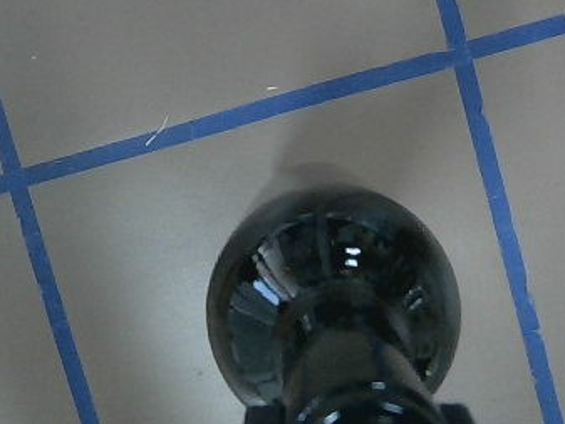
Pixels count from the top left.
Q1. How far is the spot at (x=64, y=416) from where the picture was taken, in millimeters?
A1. The spot at (x=64, y=416) sits about 434 millimeters away.

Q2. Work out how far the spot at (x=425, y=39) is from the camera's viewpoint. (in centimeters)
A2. Maybe 38 centimeters.

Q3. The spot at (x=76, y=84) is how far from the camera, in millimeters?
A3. Estimated at 402 millimeters.

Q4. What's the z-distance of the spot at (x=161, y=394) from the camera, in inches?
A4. Around 17 inches.

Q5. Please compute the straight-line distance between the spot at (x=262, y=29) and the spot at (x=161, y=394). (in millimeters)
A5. Straight line: 202 millimeters.

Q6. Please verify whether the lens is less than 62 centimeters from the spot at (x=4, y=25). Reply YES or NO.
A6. YES

